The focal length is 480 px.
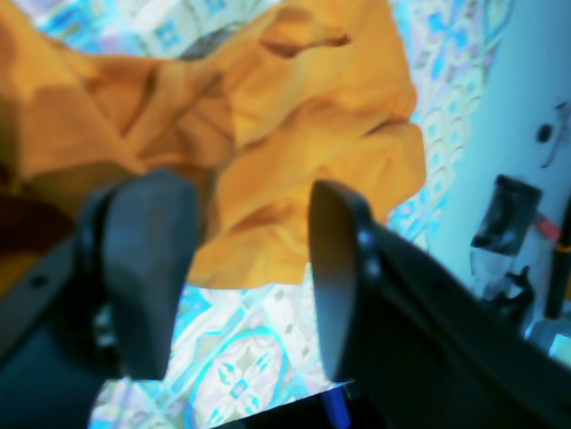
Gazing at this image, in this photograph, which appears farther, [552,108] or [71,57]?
[552,108]

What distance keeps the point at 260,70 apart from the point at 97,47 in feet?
0.224

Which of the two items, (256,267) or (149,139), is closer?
(149,139)

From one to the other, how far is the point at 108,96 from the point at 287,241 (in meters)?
0.139

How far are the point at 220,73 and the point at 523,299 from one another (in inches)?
20.40

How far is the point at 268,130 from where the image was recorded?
22.6cm

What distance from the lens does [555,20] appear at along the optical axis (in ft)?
1.610

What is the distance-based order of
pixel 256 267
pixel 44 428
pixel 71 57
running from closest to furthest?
pixel 44 428 < pixel 71 57 < pixel 256 267

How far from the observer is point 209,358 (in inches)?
11.01

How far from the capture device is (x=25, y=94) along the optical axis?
14.9 centimetres

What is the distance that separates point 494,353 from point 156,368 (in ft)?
0.208

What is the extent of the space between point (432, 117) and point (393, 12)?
10.0 cm

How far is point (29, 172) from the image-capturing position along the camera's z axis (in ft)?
0.508

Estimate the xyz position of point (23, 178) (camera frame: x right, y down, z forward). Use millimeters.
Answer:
(-93, -13, 159)

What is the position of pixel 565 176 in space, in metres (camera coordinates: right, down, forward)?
(0.361, -0.048, 0.670)

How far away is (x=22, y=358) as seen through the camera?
0.205ft

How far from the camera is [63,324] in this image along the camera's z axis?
7.5 cm

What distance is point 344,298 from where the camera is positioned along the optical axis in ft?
0.307

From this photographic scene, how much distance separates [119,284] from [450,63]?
351mm

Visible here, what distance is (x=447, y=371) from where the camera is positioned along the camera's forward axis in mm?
69

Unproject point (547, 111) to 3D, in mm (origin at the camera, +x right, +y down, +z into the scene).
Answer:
(278, -109, 551)

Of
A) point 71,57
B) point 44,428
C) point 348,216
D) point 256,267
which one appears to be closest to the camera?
point 44,428
